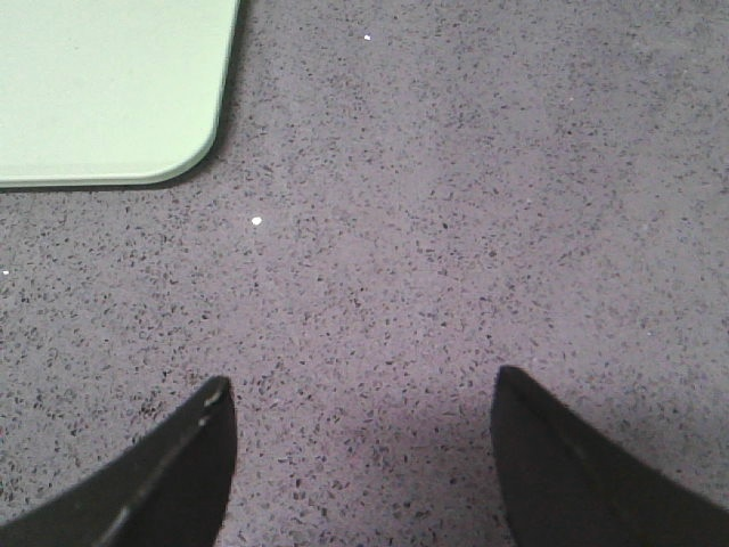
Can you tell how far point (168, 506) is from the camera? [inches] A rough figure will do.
Approximately 3 inches.
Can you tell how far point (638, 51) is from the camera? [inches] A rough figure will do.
Approximately 13 inches.
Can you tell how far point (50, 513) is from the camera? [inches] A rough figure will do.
Approximately 3 inches.
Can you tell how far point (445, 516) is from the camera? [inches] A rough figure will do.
Approximately 8 inches.
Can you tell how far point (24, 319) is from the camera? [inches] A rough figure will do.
Approximately 10 inches.
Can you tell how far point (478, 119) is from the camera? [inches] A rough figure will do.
Approximately 12 inches.
